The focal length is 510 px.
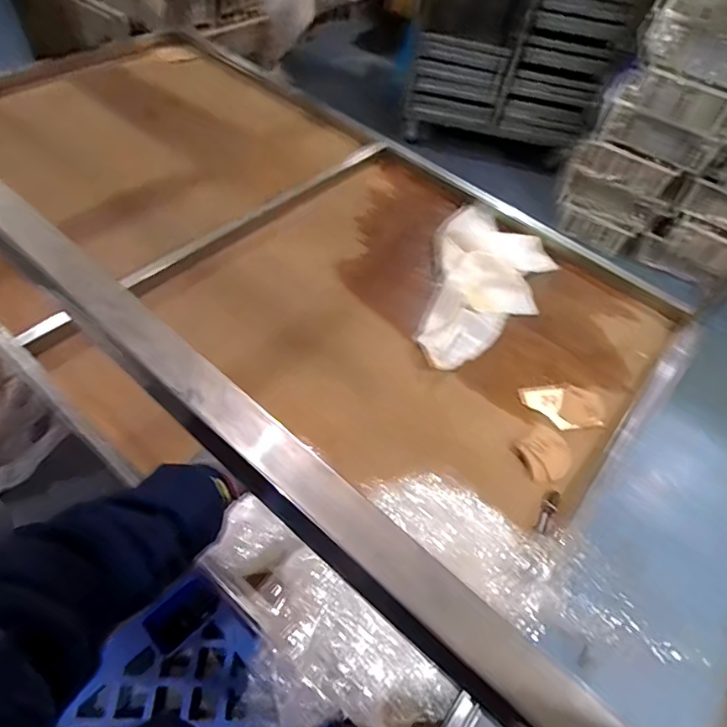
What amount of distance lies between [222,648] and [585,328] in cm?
115.8

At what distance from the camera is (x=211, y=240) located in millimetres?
1104

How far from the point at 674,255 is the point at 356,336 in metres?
1.933

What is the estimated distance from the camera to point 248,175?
5.300 ft

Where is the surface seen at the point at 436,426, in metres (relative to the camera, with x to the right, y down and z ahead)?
(0.137, 0.118, 0.941)

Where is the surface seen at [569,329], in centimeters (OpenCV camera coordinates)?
(44.3, -7.3, 108.9)

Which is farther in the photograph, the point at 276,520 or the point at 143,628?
the point at 143,628

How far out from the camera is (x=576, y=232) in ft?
8.072

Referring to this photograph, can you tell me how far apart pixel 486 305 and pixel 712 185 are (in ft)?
5.172

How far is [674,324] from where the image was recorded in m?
1.133

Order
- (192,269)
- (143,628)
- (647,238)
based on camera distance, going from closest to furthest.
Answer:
(192,269)
(143,628)
(647,238)

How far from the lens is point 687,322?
116.2 centimetres

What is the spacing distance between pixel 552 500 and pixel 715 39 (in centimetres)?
182.8

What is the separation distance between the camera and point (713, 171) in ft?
6.516

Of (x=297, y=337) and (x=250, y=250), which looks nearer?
(x=297, y=337)

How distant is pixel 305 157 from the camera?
1721mm

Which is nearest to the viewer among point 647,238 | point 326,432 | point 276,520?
point 276,520

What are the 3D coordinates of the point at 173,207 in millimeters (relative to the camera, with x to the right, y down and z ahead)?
(-533, -437, 1421)

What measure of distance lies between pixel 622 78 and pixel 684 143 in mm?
354

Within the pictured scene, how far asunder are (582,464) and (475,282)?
0.443m

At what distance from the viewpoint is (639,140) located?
2.057 metres

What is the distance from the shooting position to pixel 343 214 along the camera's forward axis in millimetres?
1231

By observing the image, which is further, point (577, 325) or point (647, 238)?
point (647, 238)
